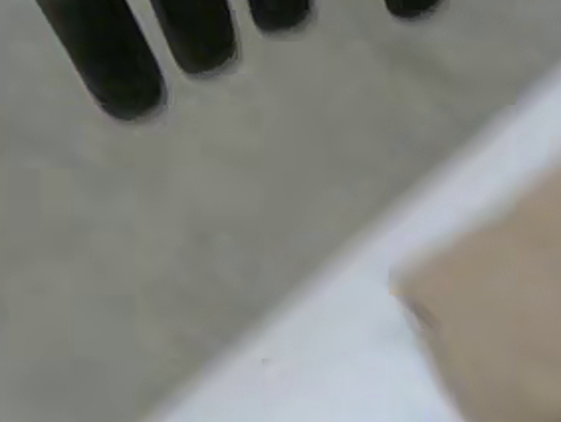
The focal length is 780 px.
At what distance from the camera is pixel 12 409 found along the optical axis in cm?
67.0

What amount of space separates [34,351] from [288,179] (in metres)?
0.250

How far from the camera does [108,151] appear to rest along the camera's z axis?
0.652 metres

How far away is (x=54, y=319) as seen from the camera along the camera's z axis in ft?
2.179

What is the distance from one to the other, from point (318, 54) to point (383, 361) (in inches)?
11.56

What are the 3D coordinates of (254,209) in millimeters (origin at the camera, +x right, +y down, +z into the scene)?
(-20, -2, 680)

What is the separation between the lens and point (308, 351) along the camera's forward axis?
1.925 feet

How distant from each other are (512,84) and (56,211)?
1.358 feet

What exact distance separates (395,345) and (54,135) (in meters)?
0.325

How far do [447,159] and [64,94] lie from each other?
1.086 feet

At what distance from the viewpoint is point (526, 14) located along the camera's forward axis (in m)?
0.698

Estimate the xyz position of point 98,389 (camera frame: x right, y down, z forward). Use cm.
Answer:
(-15.0, 15.0, 67.9)

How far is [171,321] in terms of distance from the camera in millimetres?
682

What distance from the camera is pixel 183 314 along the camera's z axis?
682 mm

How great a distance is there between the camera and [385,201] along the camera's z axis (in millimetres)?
700

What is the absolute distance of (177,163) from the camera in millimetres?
663

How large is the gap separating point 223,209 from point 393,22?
0.220 m

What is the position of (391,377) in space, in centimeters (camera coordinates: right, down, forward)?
(6.7, 10.1, 46.6)
